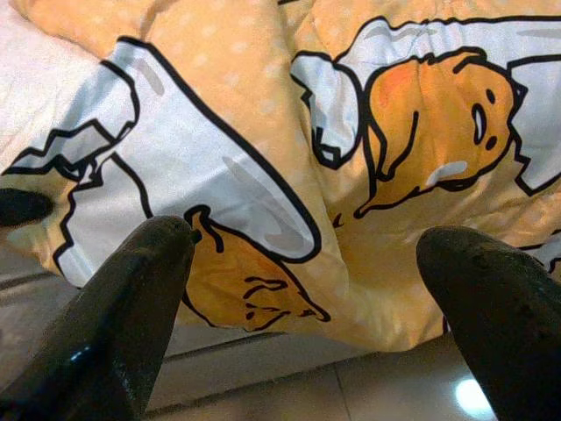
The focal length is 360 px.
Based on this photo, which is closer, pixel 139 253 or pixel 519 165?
pixel 139 253

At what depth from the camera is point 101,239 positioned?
0.239m

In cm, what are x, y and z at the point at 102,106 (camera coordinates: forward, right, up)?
(25.9, -13.1, 7.4)

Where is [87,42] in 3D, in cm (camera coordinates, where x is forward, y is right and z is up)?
(33.4, -18.3, 15.7)

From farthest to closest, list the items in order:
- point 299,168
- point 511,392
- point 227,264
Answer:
point 227,264, point 299,168, point 511,392

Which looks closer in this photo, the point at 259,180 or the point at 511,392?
the point at 511,392

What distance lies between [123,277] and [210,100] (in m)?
0.175

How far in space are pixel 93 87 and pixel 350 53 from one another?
19.8 centimetres

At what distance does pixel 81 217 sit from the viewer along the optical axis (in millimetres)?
245

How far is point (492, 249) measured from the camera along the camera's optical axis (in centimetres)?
7.7

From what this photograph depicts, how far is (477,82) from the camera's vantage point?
267 mm

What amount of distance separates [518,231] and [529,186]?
4.9 centimetres

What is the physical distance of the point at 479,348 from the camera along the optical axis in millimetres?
79

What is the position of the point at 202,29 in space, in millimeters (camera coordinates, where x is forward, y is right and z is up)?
(238, -53, 120)

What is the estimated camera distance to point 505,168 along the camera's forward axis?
284 millimetres

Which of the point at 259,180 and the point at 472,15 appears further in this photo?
the point at 472,15

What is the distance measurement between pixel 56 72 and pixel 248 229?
0.253 m

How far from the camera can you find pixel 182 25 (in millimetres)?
246

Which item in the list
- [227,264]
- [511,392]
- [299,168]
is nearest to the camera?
[511,392]

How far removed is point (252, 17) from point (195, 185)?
0.119 meters

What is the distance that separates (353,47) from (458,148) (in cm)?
11.1

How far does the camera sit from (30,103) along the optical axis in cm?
31.4

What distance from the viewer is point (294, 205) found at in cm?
22.5
